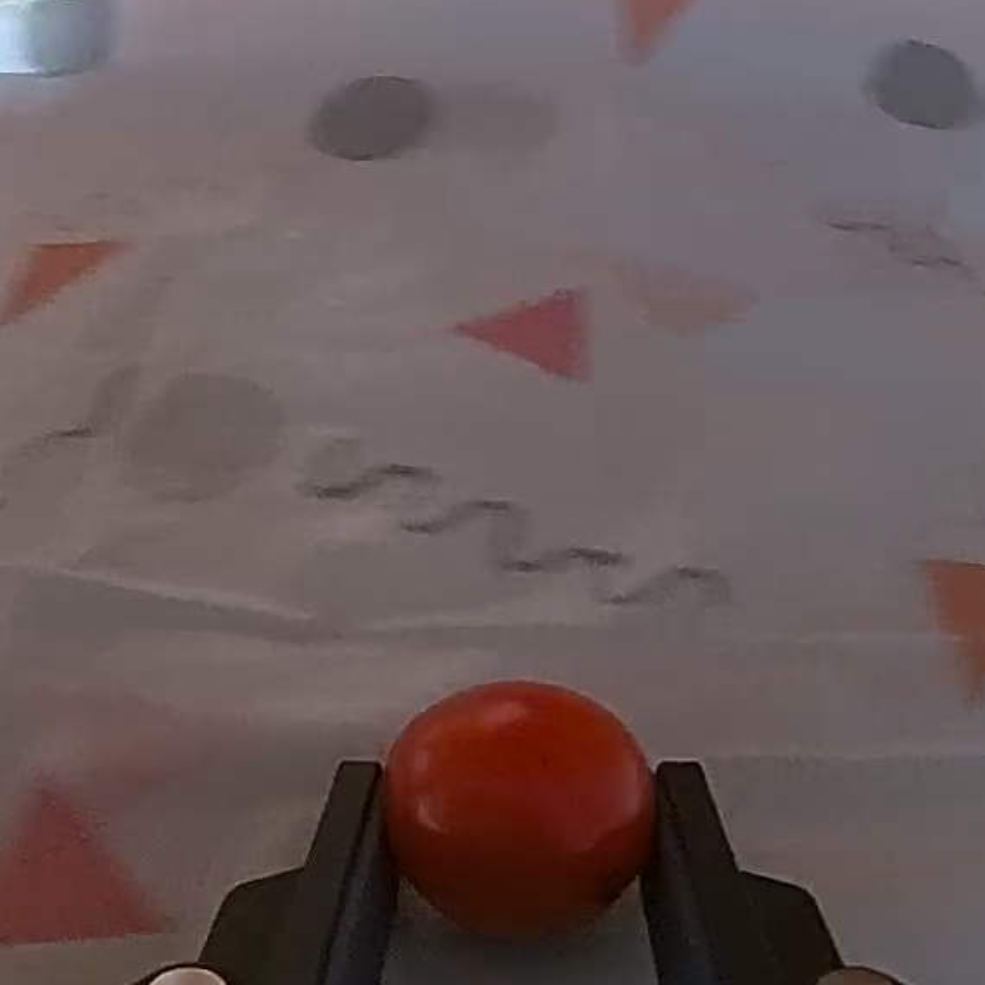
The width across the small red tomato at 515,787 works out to 2.8 cm.
